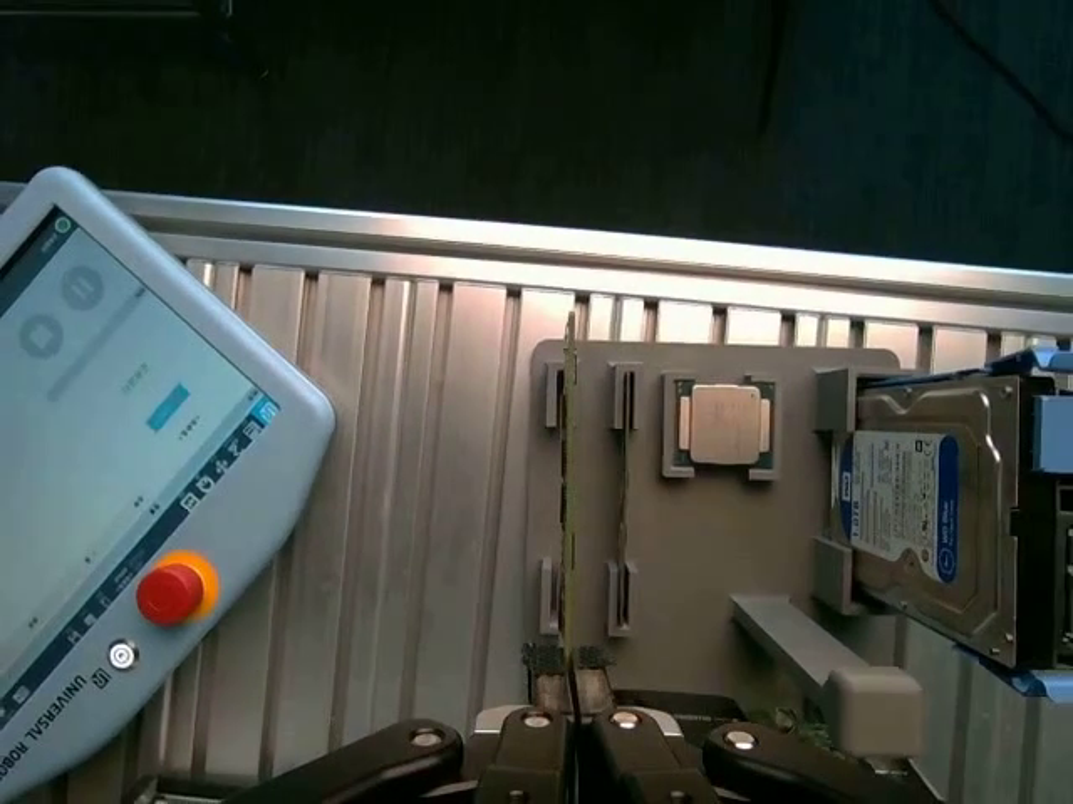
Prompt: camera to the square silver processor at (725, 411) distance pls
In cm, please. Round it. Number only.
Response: 36

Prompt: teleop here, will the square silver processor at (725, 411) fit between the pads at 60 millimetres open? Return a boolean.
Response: true

